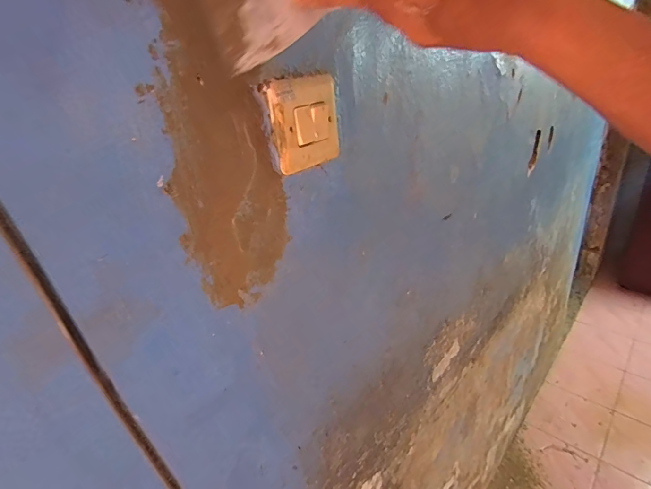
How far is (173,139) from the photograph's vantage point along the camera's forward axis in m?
0.27

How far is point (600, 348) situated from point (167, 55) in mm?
2349

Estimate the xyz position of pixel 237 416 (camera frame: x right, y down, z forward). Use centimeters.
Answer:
(-9.1, 17.8, 37.8)

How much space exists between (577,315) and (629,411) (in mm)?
660

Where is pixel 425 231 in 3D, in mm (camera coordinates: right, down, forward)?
(162, -20, 591)

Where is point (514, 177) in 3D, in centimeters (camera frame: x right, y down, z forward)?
(43.2, -15.4, 83.3)

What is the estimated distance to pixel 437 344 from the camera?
727 millimetres

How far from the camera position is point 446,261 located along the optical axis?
65.7 centimetres

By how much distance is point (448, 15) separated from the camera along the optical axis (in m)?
0.26

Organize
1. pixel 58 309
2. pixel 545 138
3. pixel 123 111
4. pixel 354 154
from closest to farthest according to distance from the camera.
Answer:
1. pixel 58 309
2. pixel 123 111
3. pixel 354 154
4. pixel 545 138

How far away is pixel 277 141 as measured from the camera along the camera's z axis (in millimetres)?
325

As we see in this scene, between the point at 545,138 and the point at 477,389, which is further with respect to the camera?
the point at 477,389

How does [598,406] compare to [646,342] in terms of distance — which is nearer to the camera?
[598,406]

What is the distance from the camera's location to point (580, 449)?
1.47m

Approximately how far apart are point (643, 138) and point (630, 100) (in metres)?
0.03

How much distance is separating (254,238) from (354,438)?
0.39 metres

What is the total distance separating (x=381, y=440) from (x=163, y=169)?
1.936 feet

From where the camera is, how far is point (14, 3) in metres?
0.19

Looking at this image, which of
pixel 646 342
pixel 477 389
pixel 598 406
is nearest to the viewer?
pixel 477 389

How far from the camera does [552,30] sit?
24.8cm

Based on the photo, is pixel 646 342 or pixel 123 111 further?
pixel 646 342

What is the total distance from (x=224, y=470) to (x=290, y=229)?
25.8 centimetres

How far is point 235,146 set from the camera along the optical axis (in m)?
0.30
